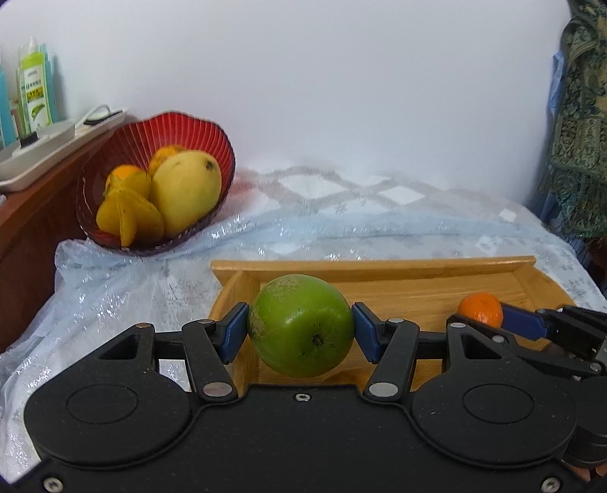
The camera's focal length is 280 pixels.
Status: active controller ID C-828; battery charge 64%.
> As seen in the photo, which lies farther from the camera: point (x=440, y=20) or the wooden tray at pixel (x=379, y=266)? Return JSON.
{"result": "point (x=440, y=20)"}
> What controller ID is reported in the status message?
C-828
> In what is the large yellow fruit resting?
In a red bowl.
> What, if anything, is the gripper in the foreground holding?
The gripper is holding a round green fruit between its blue pads.
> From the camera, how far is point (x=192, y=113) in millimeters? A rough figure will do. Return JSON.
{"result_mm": 461}
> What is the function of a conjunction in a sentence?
A conjunction joins words, phrases or clauses together.
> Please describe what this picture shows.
The picture shows a black gripper with blue pads above a table covered in clear plastic, with several fruits, a bowl and a wooden tray in view.
